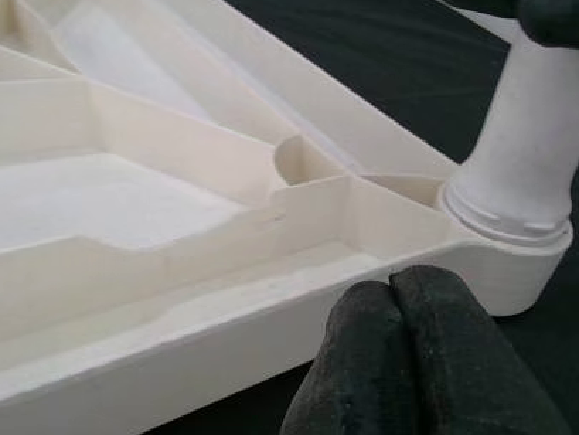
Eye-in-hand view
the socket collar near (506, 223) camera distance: 21.0 cm
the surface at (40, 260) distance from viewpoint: 16.7 cm
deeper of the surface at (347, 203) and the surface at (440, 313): the surface at (347, 203)
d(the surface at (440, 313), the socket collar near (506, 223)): 14.8 cm
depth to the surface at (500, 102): 20.6 cm
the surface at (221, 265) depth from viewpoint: 20.7 cm
